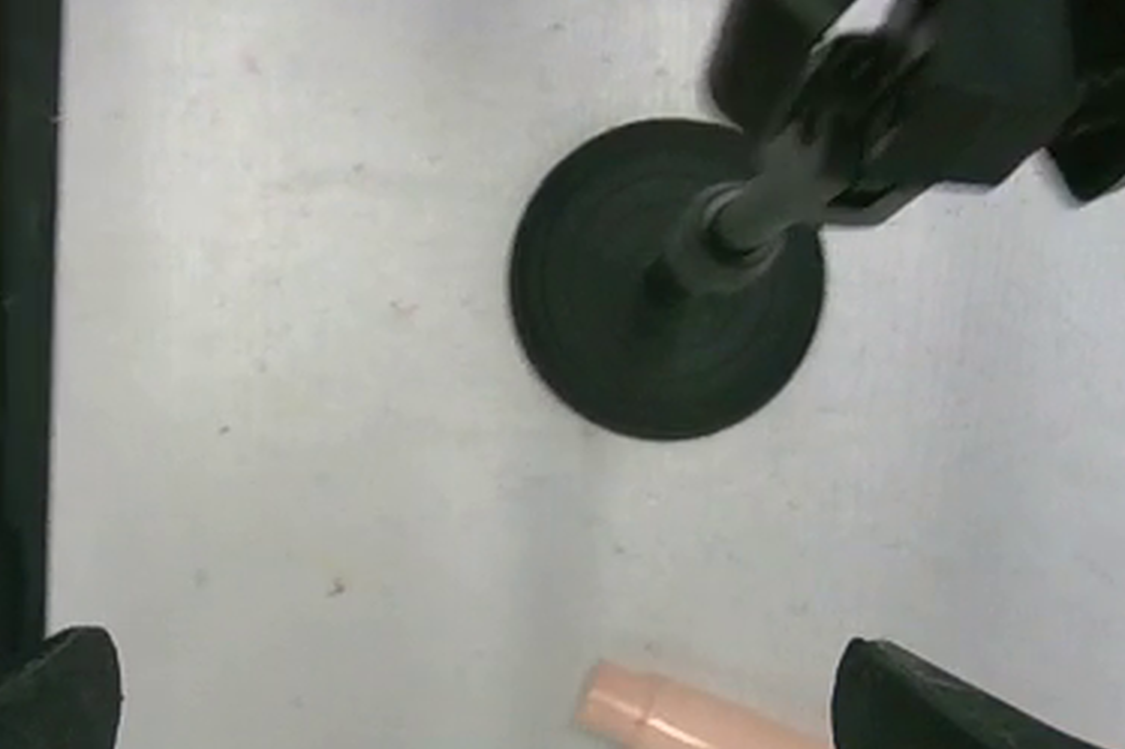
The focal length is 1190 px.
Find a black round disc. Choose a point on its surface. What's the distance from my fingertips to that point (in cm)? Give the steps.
Where the fingertips would meet: at (472, 665), depth ≈ 14.9 cm
Black round disc: at (654, 362), depth ≈ 40.8 cm
Ahead = object depth − fingertip depth = 40.8 − 14.9 = 25.9 cm
Right of the fingertips ≈ 5.7 cm
Down from the fingertips ≈ -7.1 cm
Total distance = √(ahead² + right² + down²) = √(25.9² + 5.7² + (-7.1)²) = 27.5 cm
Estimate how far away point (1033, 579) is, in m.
0.424
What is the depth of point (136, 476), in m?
0.428
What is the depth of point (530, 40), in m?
0.409
